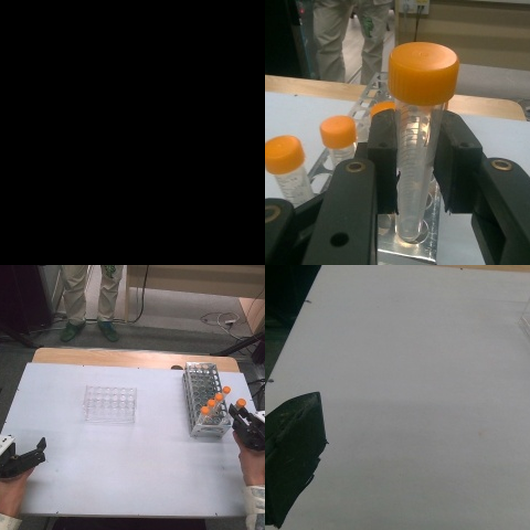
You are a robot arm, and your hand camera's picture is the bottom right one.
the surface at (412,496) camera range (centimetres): 13
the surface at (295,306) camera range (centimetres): 124
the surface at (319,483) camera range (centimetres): 14
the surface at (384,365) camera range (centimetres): 21
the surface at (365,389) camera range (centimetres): 19
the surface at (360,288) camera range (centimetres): 30
